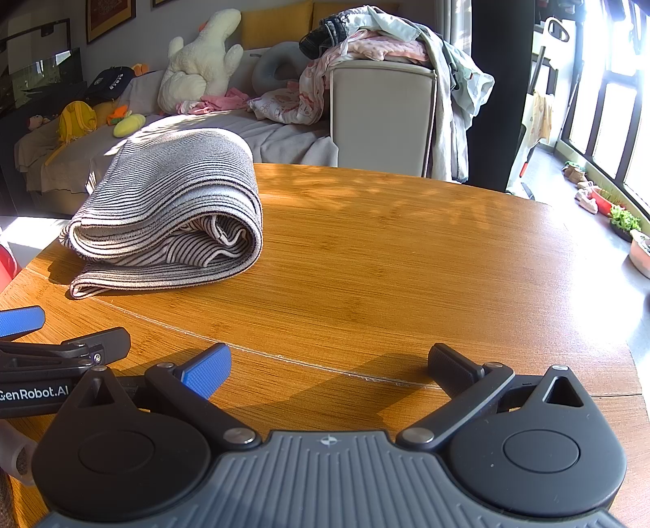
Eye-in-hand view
Prompt: what's the real distance the spot at pixel (170,96) to the spot at pixel (250,401)
No need to be exact.
Response: 163 centimetres.

Prompt: In terms of distance to the camera, which is greater: the spot at pixel (113,141) or the spot at pixel (337,185)?
Response: The spot at pixel (113,141).

Prompt: distance from camera to the spot at pixel (476,185)? No need to be exact.
Response: 112 centimetres.

Prompt: What's the camera-distance offset of the spot at pixel (170,96) beyond the spot at pixel (250,401)? No need to be exact.
Response: 106 centimetres.

Prompt: Guess how far the spot at pixel (404,211) is from the lens. No need to be exact.
Response: 28 centimetres.

Prompt: Find the real distance, not the image one, between the spot at pixel (113,141) and the spot at pixel (404,211). No need to be exact.
Response: 139 centimetres.

Prompt: How much distance separates the camera from the spot at pixel (317,239)? No need to be exact.
Response: 25 centimetres.

Prompt: How much distance lies between the spot at pixel (337,185) and the spot at pixel (476,185), point to point? No need to be exact.
Response: 104 centimetres.

